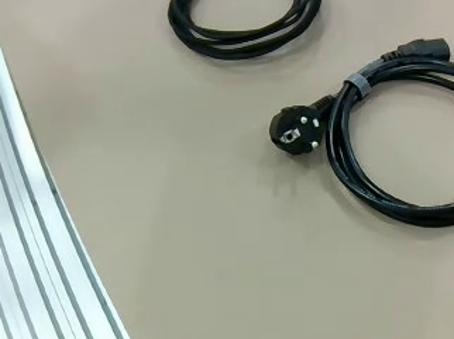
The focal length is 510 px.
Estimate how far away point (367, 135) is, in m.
0.392
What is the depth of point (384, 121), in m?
0.397
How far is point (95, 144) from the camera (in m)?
0.425
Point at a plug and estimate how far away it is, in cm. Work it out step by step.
Location: (298, 125)
Endpoints: (270, 138), (324, 122)
Span in pixels = √((324 - 270)² + (138 - 122)²) = 56 px
Actual span ≈ 4.3 cm
Depth = focal length · actual span / span in pixels = 510 · 4.3 / 56 = 39.2 cm
